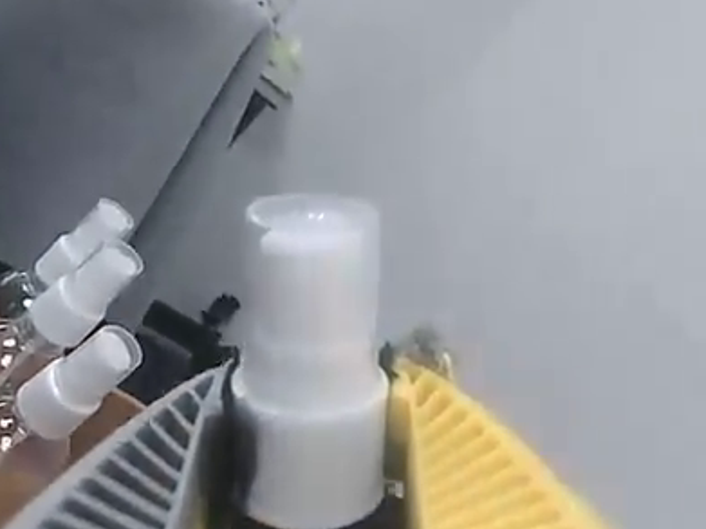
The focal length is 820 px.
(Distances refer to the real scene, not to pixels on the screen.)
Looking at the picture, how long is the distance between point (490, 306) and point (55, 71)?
0.682 meters

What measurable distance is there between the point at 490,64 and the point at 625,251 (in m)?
0.496

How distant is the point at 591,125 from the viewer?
3.843 ft

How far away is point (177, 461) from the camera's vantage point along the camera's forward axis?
0.349ft

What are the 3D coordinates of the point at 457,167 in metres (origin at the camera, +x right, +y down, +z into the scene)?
(0.171, -0.160, 1.339)

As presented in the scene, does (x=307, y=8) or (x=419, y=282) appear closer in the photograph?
(x=419, y=282)

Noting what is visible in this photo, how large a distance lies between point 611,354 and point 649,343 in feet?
0.160

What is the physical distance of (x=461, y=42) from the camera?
1.481m

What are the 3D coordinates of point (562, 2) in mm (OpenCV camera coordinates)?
(340, -425, 1330)

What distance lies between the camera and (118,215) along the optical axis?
352 mm

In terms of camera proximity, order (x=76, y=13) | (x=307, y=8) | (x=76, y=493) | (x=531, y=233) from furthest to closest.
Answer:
(x=307, y=8), (x=531, y=233), (x=76, y=13), (x=76, y=493)

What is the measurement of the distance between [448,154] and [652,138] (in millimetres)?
371

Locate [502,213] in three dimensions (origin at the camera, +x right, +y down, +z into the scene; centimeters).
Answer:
(22.4, -7.6, 122.7)

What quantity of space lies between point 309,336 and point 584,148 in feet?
3.641

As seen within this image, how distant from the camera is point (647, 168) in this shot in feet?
3.508

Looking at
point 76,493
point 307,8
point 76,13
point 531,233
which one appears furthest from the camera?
point 307,8

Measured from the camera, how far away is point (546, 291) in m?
1.107

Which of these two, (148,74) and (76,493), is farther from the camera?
(148,74)

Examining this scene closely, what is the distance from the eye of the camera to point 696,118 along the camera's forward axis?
3.438 ft

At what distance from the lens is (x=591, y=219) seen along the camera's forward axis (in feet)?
3.614

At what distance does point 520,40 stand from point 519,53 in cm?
2.5

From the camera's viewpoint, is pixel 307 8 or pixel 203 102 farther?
pixel 307 8

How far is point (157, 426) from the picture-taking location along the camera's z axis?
11.0 cm
